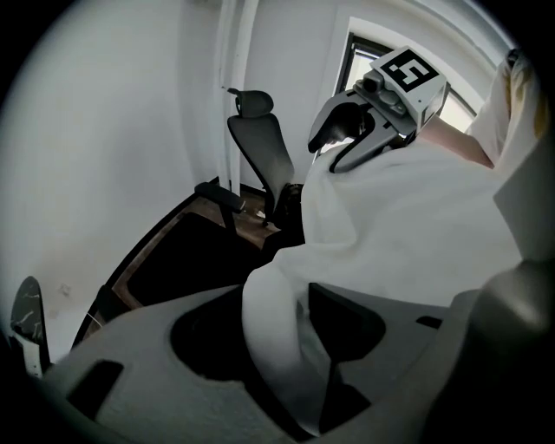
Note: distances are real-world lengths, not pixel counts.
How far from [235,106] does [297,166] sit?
0.76m

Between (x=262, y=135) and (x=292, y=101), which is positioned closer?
(x=262, y=135)

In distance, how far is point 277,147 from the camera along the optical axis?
2.648 feet

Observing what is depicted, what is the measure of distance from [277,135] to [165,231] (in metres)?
1.37

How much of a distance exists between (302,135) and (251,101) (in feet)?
1.87

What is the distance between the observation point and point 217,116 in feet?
2.86

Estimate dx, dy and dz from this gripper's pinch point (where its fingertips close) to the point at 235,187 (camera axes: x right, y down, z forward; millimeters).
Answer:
(-492, -435, 1322)

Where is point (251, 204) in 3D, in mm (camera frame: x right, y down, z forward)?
(-316, -206, 1570)

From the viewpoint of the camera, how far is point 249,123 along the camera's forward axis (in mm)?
563

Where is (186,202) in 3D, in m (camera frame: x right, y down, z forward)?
(-1.046, -0.213, 1.309)

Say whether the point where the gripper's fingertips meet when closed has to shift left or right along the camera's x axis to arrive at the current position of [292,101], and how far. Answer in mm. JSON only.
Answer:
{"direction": "right", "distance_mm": 107}

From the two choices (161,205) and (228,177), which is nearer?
(161,205)

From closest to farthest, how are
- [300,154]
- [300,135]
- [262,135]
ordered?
[262,135] → [300,135] → [300,154]

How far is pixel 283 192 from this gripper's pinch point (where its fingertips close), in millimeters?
765

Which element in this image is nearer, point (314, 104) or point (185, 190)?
point (314, 104)

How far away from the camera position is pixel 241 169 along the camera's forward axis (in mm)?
1471

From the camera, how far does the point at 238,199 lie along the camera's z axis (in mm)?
563

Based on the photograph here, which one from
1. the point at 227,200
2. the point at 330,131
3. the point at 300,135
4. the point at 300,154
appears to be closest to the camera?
the point at 330,131

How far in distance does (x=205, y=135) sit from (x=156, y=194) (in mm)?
789

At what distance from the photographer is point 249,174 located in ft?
4.95

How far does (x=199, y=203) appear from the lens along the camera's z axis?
4.599 ft

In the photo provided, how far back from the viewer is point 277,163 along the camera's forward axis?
2.604 ft

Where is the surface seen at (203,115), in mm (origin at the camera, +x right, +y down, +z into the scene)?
(-753, -1068, 1005)

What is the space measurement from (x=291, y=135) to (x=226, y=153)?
0.65 metres

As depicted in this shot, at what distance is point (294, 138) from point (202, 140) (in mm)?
973

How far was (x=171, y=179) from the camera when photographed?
1.01m
